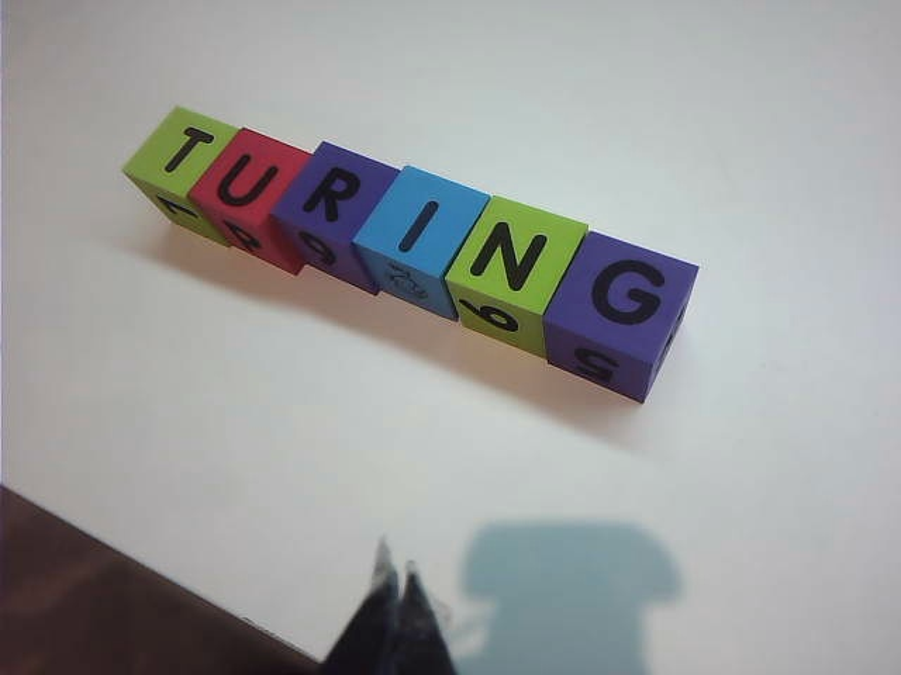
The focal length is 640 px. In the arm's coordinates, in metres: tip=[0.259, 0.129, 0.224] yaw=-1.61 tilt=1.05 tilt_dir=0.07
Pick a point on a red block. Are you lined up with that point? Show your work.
Red block: at (248, 176)
Going straight down, the gripper lands at: (521, 646)
Error right in the picture: about -0.136 m
Error up in the picture: about 0.220 m
Picture right, in the arm's axes = (cos(yaw), sin(yaw)) = (cos(-1.61), sin(-1.61)) = (-0.039, -0.999)
Picture up, in the arm's axes = (-sin(yaw), cos(yaw)) = (0.999, -0.039)
Move = error right * picture right + error up * picture up = -0.136 * (-0.039, -0.999) + 0.220 * (0.999, -0.039) = (0.225, 0.127) m
Target = tip + move = (0.259, 0.129) + (0.225, 0.127) = (0.484, 0.256) m
Length of the move = sqrt(0.225^2 + 0.127^2) = 0.258 m
Lined up (within 0.02 m)? 0.258 >= 0.02, so no
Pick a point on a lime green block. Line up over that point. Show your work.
Lime green block: at (501, 291)
Going straight down, the gripper lands at: (521, 646)
Error right in the picture: about 0.000 m
Error up in the picture: about 0.139 m
Picture right, in the arm's axes = (cos(yaw), sin(yaw)) = (cos(-1.61), sin(-1.61)) = (-0.039, -0.999)
Picture up, in the arm's axes = (-sin(yaw), cos(yaw)) = (0.999, -0.039)
Move = error right * picture right + error up * picture up = 0.000 * (-0.039, -0.999) + 0.139 * (0.999, -0.039) = (0.139, -0.005) m
Target = tip + move = (0.259, 0.129) + (0.139, -0.005) = (0.398, 0.124) m
Length of the move = sqrt(0.139^2 + (-0.005)^2) = 0.139 m
Lined up before moving (within 0.02 m)? 0.139 >= 0.02, so no
